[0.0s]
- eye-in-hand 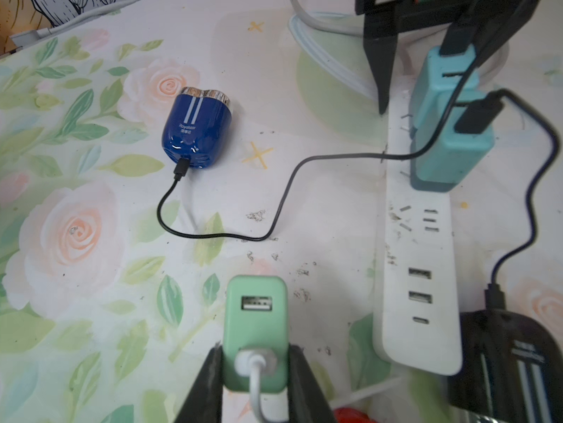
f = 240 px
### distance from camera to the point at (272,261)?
18.5 cm

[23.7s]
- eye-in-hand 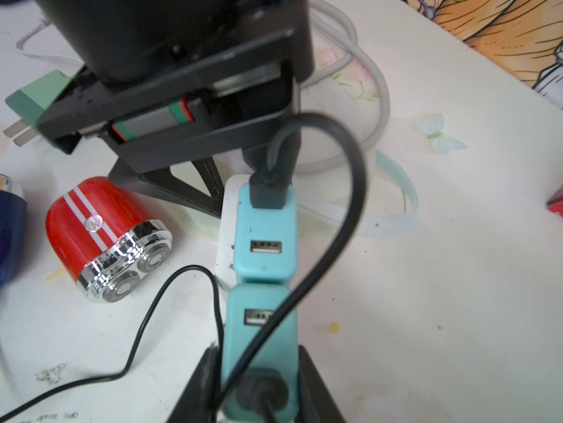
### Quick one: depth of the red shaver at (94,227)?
12.4 cm

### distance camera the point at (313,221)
18.1 cm

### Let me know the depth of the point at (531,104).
26.8 cm

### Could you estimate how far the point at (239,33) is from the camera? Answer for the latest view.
6.5 cm

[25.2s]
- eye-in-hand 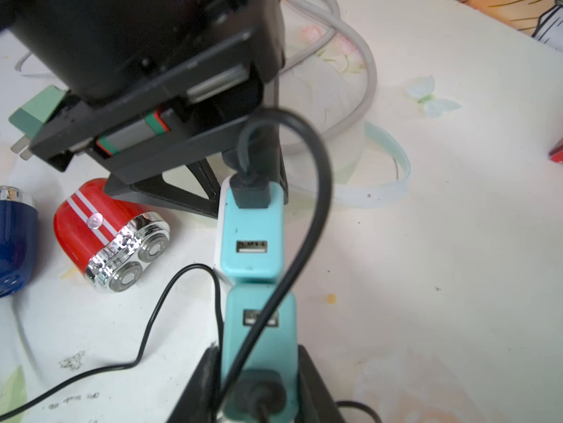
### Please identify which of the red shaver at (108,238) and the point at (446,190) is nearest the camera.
the red shaver at (108,238)

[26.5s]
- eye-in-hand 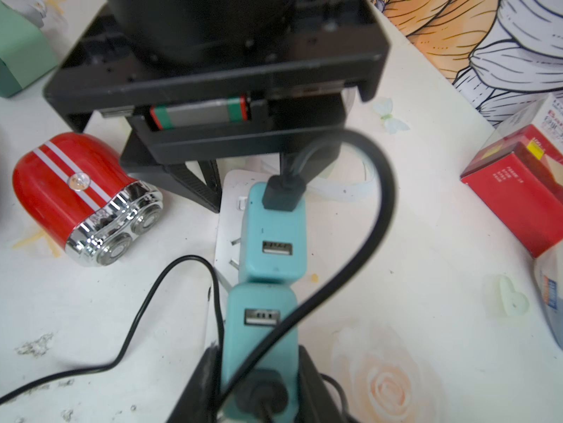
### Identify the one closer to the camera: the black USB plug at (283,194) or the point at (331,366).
the black USB plug at (283,194)

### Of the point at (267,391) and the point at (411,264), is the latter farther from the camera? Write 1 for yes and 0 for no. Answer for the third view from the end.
1

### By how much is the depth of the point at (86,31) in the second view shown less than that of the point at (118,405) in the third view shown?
6.7 cm

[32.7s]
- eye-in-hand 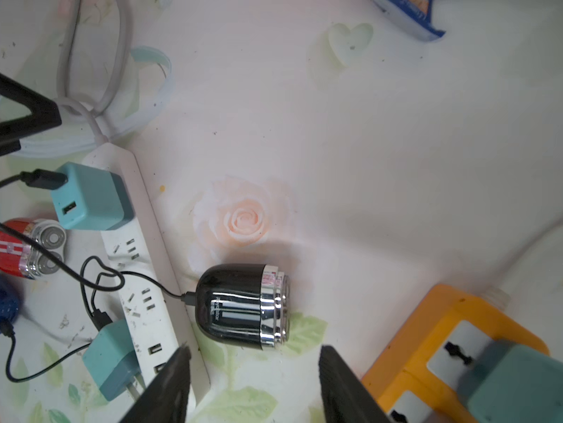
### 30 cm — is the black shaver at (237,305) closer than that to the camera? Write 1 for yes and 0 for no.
1

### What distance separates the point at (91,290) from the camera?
21.9 cm

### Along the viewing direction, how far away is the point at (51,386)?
21.6 cm

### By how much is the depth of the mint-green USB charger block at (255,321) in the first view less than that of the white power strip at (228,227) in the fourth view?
6.8 cm

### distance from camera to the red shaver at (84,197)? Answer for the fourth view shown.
11.1 cm

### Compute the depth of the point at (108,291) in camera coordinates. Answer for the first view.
17.0 cm

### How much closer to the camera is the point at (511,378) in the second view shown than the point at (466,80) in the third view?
8.1 cm

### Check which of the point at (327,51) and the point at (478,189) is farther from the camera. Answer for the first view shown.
the point at (327,51)

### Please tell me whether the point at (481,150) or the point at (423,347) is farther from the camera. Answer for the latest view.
the point at (481,150)

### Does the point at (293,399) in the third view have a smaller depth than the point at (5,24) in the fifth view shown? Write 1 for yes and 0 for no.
1

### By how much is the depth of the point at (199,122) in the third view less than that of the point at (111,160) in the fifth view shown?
12.3 cm

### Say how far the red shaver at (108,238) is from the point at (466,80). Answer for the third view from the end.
31.7 cm

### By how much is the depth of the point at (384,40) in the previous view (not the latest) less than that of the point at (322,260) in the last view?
12.3 cm

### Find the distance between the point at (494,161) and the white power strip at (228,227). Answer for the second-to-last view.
25.6 cm

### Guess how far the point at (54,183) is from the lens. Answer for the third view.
17.6 cm

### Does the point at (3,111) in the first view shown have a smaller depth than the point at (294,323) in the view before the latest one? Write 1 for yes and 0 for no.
0

